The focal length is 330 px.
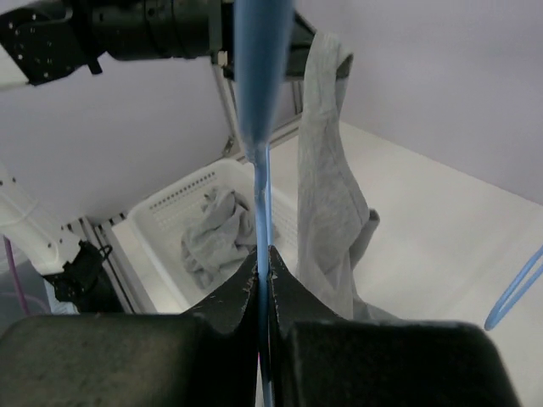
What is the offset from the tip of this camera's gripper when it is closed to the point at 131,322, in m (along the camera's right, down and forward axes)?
(-0.011, -0.008, -0.115)

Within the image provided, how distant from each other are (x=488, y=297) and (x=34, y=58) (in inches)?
26.36

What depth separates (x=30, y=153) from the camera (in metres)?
0.715

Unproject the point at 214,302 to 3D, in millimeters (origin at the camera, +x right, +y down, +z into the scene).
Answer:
(-15, 25, 88)

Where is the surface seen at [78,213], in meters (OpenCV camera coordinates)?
(-0.493, 0.018, 0.842)

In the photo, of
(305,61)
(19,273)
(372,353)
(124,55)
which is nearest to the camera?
(372,353)

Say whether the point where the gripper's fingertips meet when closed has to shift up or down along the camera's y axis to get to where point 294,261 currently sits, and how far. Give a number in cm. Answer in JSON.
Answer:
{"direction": "down", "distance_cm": 8.6}

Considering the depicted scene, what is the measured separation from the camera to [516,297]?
52.5 centimetres

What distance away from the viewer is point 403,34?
0.696 meters

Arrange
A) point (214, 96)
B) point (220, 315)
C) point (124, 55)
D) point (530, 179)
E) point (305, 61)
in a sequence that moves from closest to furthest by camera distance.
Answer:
point (220, 315)
point (305, 61)
point (124, 55)
point (530, 179)
point (214, 96)

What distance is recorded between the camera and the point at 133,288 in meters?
0.666

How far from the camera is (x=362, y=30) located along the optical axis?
773 mm

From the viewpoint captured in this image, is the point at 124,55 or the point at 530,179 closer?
the point at 124,55

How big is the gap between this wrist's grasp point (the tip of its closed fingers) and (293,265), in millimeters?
498

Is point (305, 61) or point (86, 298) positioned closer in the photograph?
point (305, 61)

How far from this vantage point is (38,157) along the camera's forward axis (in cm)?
72.8

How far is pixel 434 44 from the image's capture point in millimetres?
654

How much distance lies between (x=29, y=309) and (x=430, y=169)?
0.924 m

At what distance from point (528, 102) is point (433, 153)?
234 millimetres

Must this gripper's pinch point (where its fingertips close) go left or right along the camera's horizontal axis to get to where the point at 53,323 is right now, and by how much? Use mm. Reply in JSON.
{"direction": "left", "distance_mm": 19}

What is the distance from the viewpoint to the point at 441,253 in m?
0.608

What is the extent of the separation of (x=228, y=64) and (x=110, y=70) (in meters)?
0.614

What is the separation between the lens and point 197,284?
0.627m

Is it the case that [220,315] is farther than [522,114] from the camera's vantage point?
No

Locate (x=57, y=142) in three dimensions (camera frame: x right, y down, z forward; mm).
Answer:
(-480, -142, 736)

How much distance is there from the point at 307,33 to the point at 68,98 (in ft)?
2.159

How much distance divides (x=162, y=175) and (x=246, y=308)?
905 millimetres
